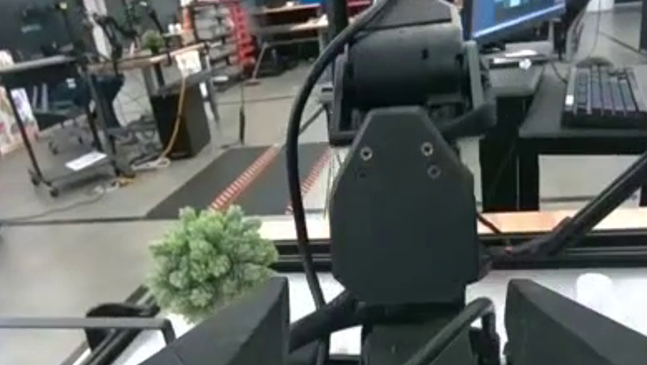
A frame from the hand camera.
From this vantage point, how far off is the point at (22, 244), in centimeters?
Around 345.0 cm.
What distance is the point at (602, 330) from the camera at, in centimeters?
Around 7.7 cm.
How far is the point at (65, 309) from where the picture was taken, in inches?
Looks like 101.8 in.
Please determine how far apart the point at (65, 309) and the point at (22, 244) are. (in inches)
~43.7 in
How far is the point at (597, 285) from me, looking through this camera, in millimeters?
Close to 554 mm.
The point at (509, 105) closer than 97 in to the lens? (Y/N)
Y
